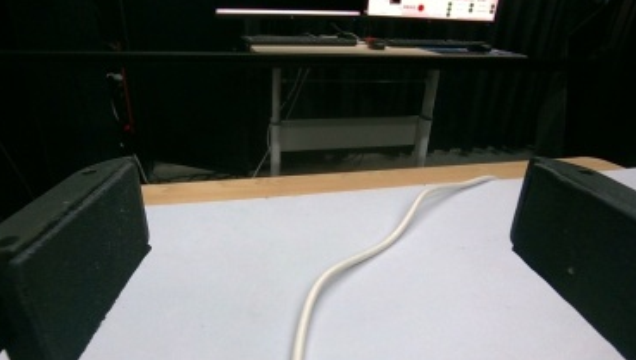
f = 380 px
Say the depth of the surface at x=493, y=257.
347 mm
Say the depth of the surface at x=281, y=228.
376 mm
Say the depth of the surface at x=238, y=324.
254 mm
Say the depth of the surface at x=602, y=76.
1249 mm
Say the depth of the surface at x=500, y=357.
242 mm
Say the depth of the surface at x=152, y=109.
2015 mm
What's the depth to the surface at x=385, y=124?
1998 mm
